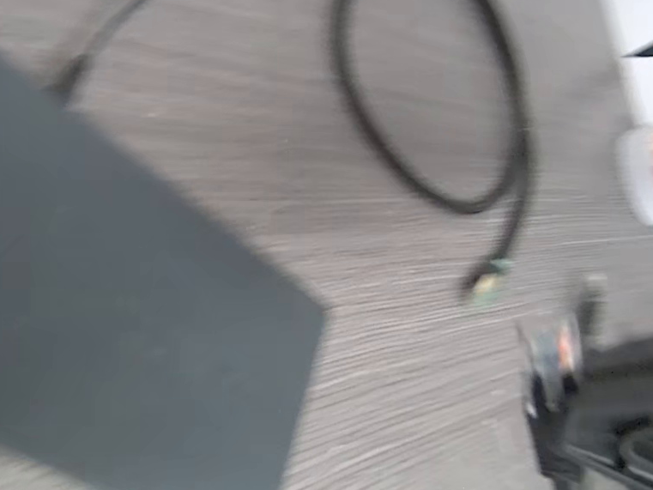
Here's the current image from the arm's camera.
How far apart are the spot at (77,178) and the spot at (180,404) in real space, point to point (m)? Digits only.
0.078
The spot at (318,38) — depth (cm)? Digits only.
33.8
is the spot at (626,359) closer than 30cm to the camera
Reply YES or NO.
YES
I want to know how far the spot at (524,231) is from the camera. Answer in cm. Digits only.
44.1
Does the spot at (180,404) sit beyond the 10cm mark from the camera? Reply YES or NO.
YES
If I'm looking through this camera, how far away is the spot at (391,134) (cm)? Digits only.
36.1
